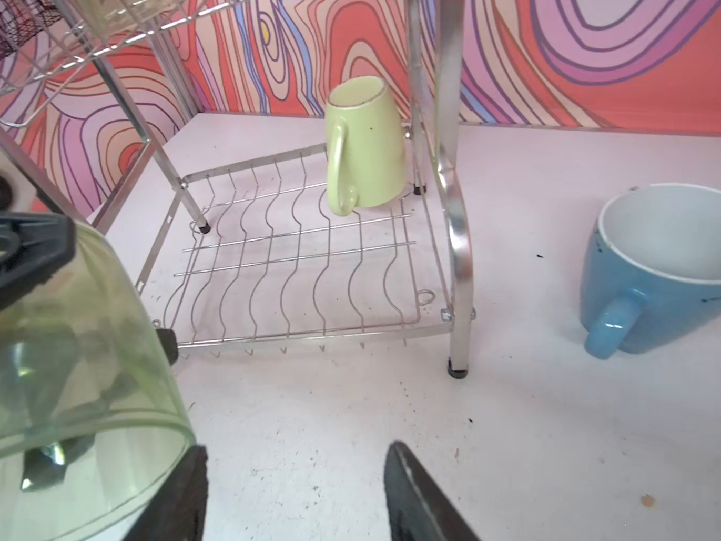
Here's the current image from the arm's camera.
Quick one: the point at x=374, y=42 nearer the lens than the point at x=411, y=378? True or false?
False
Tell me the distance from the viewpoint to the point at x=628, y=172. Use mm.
447 mm
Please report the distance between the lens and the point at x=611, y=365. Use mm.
323 mm
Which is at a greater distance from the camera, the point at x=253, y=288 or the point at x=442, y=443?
The point at x=253, y=288
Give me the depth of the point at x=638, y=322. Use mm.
279 mm
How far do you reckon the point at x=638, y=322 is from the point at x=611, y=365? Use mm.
58 mm
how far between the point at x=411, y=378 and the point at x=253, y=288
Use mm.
206 mm
